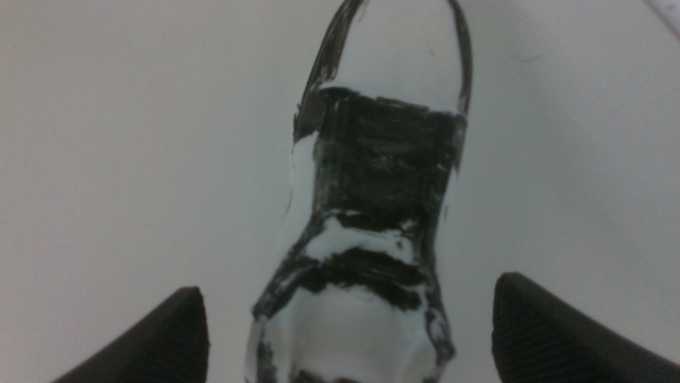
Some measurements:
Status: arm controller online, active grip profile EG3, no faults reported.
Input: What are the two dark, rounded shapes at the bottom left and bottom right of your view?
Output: They look like the tips of my gripper's fingers.
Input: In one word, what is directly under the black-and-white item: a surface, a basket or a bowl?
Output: Surface
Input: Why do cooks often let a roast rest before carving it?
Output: Resting helps the meat hold on to its juices when it is cut.
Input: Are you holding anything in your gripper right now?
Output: No, my gripper is open and doesn't appear to be holding anything.
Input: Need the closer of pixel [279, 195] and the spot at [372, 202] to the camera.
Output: The spot at [372, 202].
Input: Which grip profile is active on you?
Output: Grip profile EG3
